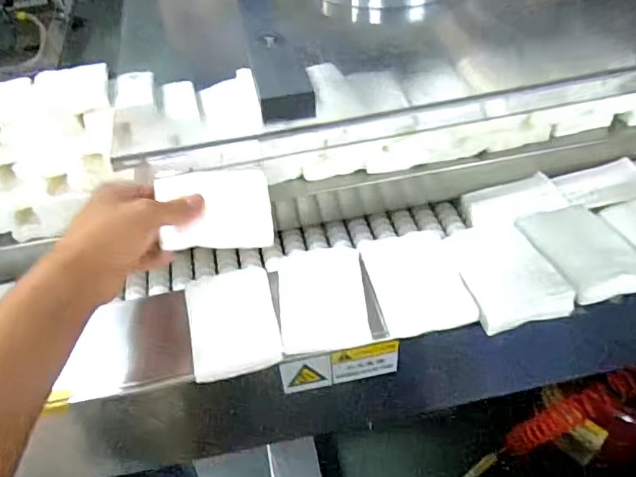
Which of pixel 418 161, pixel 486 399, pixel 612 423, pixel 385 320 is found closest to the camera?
pixel 385 320

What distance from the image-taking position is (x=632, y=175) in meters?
0.60

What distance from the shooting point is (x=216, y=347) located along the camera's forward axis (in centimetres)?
42.4

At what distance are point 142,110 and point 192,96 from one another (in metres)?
0.07

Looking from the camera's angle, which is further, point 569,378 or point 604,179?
point 569,378

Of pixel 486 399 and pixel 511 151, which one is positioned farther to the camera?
pixel 486 399

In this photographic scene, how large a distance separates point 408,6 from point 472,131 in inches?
9.15

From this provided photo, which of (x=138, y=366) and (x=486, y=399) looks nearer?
(x=138, y=366)

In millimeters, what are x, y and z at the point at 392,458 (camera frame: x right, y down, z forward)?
(163, 485, 1161)

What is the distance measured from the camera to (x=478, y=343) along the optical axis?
1173 millimetres

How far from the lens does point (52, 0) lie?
2.37m

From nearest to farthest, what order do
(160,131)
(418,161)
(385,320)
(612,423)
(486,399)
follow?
(385,320), (160,131), (418,161), (612,423), (486,399)

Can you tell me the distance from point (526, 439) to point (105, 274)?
1.05m

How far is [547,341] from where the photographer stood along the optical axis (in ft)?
3.62

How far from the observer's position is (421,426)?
1181mm

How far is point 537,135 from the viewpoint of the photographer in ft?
1.97

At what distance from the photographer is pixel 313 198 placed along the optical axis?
2.165 feet

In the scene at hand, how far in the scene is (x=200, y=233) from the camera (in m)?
0.46

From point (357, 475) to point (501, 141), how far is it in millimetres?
816

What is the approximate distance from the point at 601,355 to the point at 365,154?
2.453 feet

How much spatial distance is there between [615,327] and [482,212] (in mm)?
593

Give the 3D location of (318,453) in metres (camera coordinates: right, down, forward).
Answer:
(-0.001, 0.457, 1.109)

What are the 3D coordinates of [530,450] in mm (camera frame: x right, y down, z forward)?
(447, 450, 1138)
